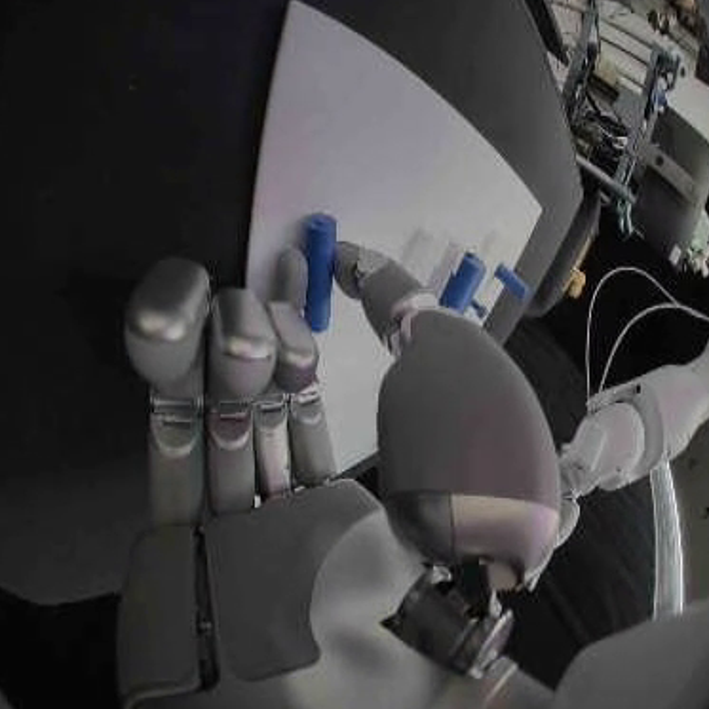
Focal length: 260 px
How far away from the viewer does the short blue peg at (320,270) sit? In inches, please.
4.8 inches

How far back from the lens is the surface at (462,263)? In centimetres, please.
18.1 centimetres

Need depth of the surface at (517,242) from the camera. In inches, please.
11.4 inches

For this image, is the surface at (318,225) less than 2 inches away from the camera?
No

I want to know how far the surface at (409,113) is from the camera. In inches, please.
4.2 inches

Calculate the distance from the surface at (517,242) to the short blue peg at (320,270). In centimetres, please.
30.3 centimetres

